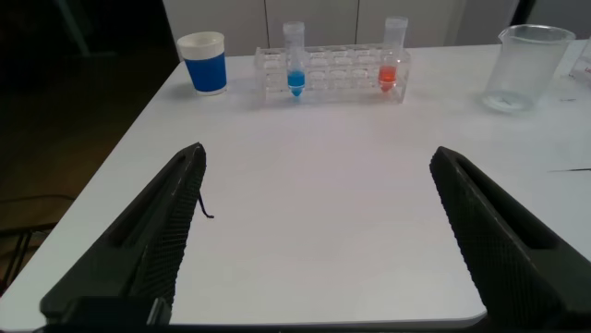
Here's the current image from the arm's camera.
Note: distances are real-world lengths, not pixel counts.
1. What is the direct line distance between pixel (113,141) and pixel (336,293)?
1.98 metres
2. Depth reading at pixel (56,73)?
2.73 metres
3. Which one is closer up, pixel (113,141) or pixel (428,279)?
pixel (428,279)
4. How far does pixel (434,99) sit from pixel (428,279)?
0.33 metres
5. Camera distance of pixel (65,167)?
1.67 metres
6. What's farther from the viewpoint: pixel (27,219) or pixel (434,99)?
pixel (27,219)
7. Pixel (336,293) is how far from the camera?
0.25 metres
